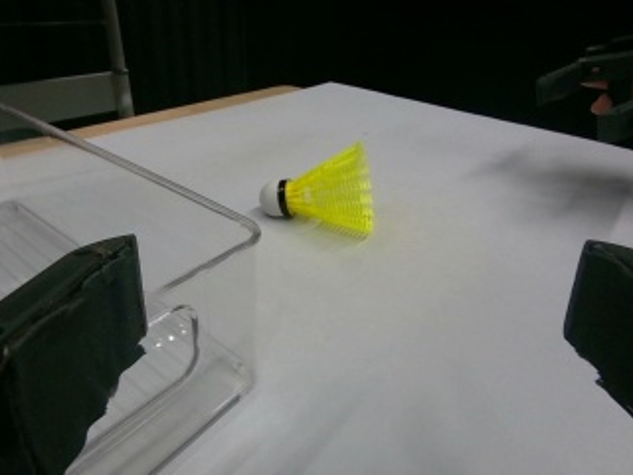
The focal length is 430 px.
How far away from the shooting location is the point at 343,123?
52.5 centimetres

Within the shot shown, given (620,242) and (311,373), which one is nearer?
(311,373)

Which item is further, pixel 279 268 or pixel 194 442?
pixel 279 268

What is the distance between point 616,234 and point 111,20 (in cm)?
173.1

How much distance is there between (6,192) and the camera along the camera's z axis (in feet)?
1.01

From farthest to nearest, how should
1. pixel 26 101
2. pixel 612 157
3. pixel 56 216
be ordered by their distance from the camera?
pixel 26 101 → pixel 612 157 → pixel 56 216

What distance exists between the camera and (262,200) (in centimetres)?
31.9

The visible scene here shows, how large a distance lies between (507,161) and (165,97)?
1.63 m

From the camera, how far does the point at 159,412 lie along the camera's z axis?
146 mm

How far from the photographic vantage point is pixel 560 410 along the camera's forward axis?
19.4cm

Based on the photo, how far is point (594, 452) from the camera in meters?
0.18

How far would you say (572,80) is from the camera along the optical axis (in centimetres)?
38.0

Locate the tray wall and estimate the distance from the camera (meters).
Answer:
[143, 177], 0.186 meters

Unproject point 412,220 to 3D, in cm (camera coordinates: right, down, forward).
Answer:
(7.4, -1.3, 33.3)

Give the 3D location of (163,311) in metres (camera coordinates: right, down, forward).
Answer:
(-0.044, 0.021, 0.122)

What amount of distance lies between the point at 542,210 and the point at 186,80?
5.427 feet

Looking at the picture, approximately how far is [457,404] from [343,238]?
0.14 m

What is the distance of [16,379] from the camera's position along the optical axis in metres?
0.05

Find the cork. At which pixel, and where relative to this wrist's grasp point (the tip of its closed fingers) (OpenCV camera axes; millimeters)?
(271, 198), offset (-41, -36, 198)
